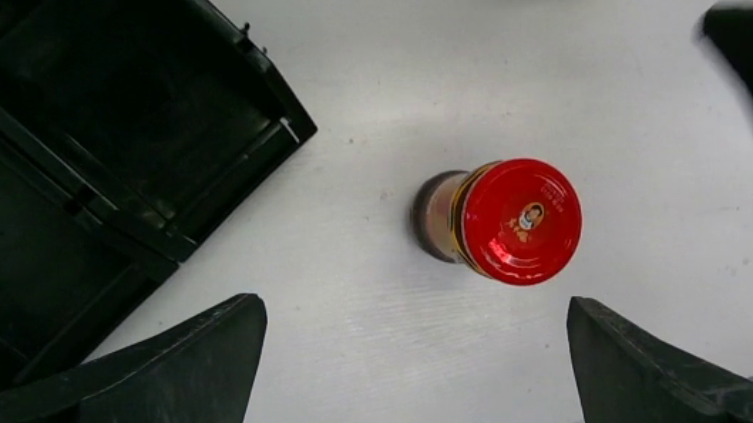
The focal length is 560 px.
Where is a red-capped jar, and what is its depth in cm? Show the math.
Pixel: (506, 218)
Opposite edges: (496, 163), (496, 278)
Span in the image = 278 − 163 = 115 px
Actual span ≈ 5.8 cm
Depth = focal length × actual span ÷ span in the image = 560 × 5.8 ÷ 115 = 28.2 cm
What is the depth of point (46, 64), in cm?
33.8
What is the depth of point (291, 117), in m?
0.338
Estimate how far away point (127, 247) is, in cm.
30.4
